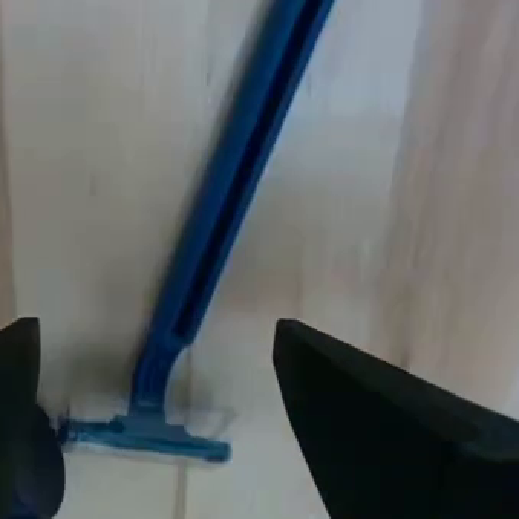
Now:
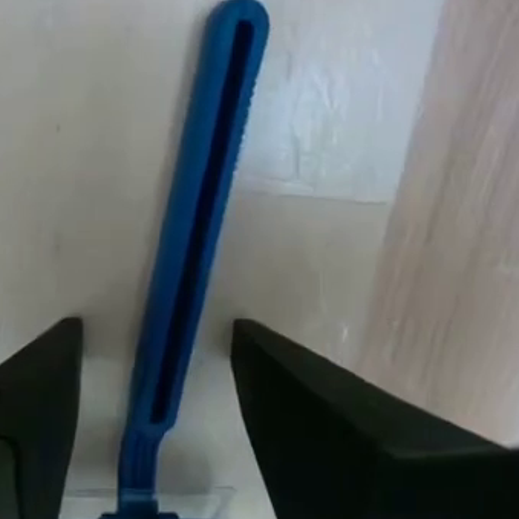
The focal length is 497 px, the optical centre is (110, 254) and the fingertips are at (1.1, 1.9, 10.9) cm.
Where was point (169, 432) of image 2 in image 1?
[187, 348]
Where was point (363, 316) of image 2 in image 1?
[378, 229]
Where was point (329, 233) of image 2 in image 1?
[349, 150]
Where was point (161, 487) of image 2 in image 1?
[170, 399]
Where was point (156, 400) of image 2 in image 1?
[181, 314]
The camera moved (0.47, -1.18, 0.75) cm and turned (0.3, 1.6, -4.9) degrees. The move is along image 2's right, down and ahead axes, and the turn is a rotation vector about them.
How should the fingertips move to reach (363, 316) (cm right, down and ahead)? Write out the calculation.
Match in image 1: (378, 229)
Lens distortion: small
Corrected for the turn = (378, 229) rotated by (-0.3, -1.6, 4.9) degrees = (361, 254)
Shift in y = 254 - 316 = -62 px
Pixels from centre = 254 - 254 = 0 px
Depth = (focal length × move down - pixels from centre × move ahead) / shift = (497 × (-1.18) - 0 × 0.75) / (-62) = (-586.46 - 0) / (-62) = -586.46 / (-62) = 9.5 cm
Right of the camera = (x - centre x) × depth / focal length = (363 - 110) × 9.5 / 497 = 4.8 cm
Down from the camera = (y - centre y) × depth / focal length = (316 - 254) × 9.5 / 497 = 1.2 cm
Offset = (right, down, depth) - fingertips = (4.8, 1.2, 9.5) - (1.1, 1.9, 10.9) = (3.7, -0.7, -1.4) cm
Between the fingers? maybe
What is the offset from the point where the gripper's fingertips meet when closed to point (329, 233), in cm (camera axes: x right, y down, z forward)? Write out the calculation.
Match in image 1: (349, 150)
Lens distortion: small
Corrected for the turn = (349, 150) rotated by (-0.3, -1.6, 4.9) degrees = (340, 174)
Shift in y = 174 - 233 = -59 px
Pixels from centre = 174 - 254 = -80 px
Depth = (focal length × move down - pixels from centre × move ahead) / shift = (497 × (-1.18) - (-80) × 0.75) / (-59) = (-586.46 - (-60)) / (-59) = -526.46 / (-59) = 8.9 cm
Right of the camera = (x - centre x) × depth / focal length = (329 - 110) × 8.9 / 497 = 3.9 cm
Down from the camera = (y - centre y) × depth / focal length = (233 - 254) × 8.9 / 497 = -0.4 cm
Offset = (right, down, depth) - fingertips = (3.9, -0.4, 8.9) - (1.1, 1.9, 10.9) = (2.8, -2.3, -2.0) cm
Between the fingers? no
